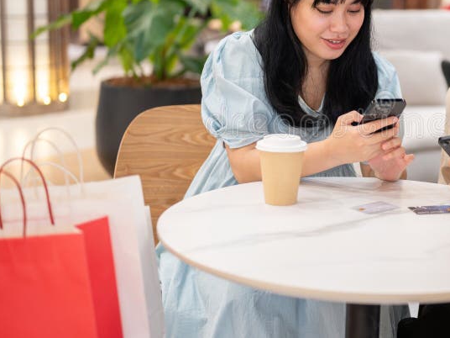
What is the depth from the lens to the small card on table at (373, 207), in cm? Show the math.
Opposite edges: (356, 210), (395, 205)
Actual size across the view ≈ 8.1 cm
Size in the image = √((395 - 356)² + (210 - 205)²) = 39 px
Focal length ≈ 780 px
Depth = focal length · actual size / size in the image = 780 · 8.1 / 39 = 162.0 cm
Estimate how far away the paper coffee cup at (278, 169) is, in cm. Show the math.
Opposite edges: (281, 134), (281, 206)
Actual size across the view ≈ 14.6 cm
Size in the image = 206 - 134 = 72 px
Depth = focal length · actual size / size in the image = 780 · 14.6 / 72 = 158.2 cm
